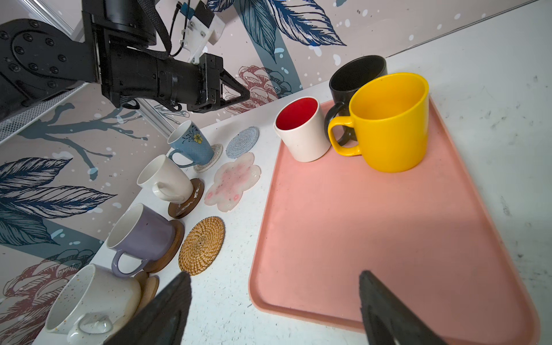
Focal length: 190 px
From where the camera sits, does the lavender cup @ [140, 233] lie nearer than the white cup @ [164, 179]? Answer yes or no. Yes
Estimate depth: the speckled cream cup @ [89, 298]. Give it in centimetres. Its depth is about 29.4 cm.
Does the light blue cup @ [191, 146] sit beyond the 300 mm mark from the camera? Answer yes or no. Yes
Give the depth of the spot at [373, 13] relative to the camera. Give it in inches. Roughly 17.0 in from the viewpoint.
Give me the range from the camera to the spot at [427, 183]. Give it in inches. Roughly 9.5 in.
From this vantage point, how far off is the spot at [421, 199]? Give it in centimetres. Looks like 23.4 cm.
